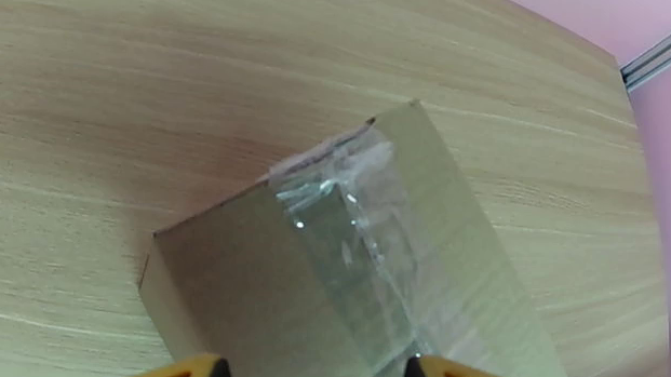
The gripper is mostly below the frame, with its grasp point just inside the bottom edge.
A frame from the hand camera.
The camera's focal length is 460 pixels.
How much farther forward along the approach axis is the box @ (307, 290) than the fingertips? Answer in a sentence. For the fingertips to be even with the box @ (307, 290), the arm must advance 5.4 cm.
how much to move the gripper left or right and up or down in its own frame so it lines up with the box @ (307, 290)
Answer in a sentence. The in-plane displacement from the gripper axis to the box @ (307, 290) amounts to 0.4 cm to the left and 2.8 cm down.
